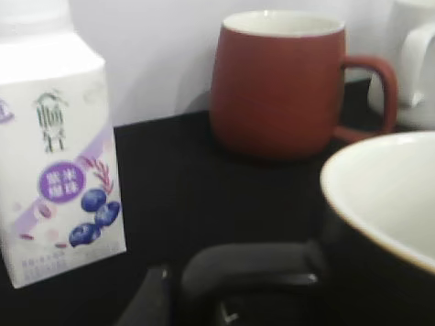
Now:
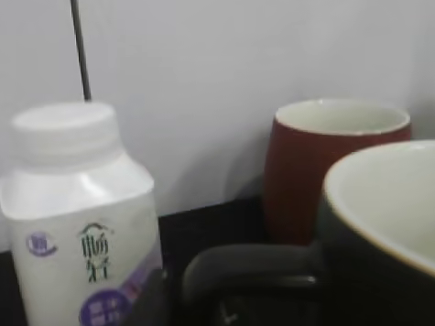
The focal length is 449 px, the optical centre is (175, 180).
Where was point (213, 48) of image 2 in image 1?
out of view
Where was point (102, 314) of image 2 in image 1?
[59, 185]
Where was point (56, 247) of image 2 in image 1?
[12, 115]
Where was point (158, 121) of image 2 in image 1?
[108, 28]
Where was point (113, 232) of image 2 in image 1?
[67, 104]
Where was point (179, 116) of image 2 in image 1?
[128, 24]
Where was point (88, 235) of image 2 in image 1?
[43, 105]
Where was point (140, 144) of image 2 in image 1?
hidden
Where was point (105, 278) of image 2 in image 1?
[61, 150]
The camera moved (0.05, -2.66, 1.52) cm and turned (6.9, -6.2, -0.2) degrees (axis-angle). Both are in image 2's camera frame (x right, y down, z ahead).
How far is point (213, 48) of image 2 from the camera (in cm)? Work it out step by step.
Match in image 1: out of view, so can't triangulate
Estimated depth ≈ 31.5 cm
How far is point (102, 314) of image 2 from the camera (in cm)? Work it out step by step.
Match in image 1: (59, 185)
Lens distortion: small
Corrected for the turn = (59, 185) rotated by (-6.9, 6.2, 0.2) degrees = (109, 238)
Parallax in y = 238 - 314 = -76 px
Pixels from centre = 238 - 180 = 58 px
Depth = (focal length * move down - pixels from centre * move ahead) / parallax = (449 * (-2.66) - 58 * 1.52) / (-76) = (-1194.34 - 88.16) / (-76) = -1282.5 / (-76) = 16.9 cm
